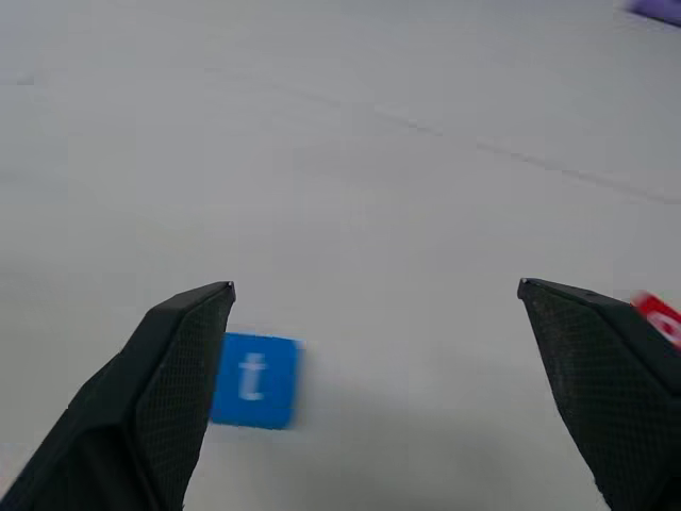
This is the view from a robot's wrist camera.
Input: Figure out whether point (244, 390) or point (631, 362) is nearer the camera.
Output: Point (631, 362).
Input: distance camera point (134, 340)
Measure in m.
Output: Approximately 0.069 metres.
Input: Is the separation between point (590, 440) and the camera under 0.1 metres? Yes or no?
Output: Yes.
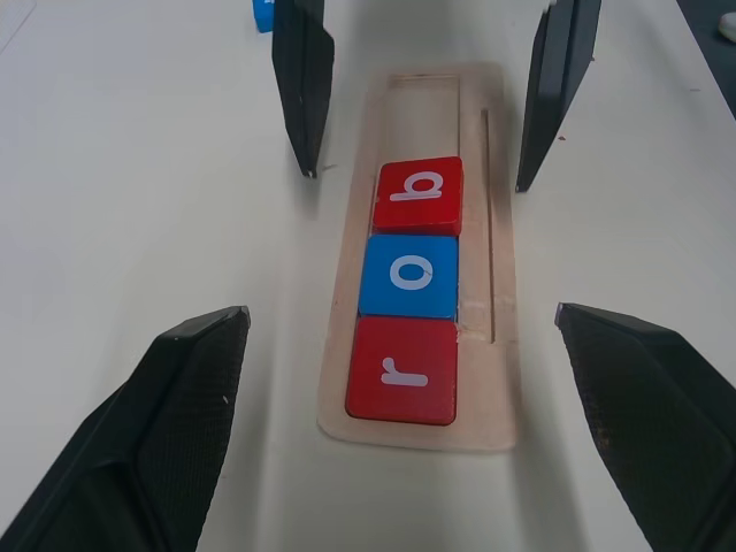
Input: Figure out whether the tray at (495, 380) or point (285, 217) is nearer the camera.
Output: The tray at (495, 380).
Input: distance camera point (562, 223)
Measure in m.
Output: Approximately 0.148 metres.
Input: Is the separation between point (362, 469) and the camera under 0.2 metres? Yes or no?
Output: Yes.
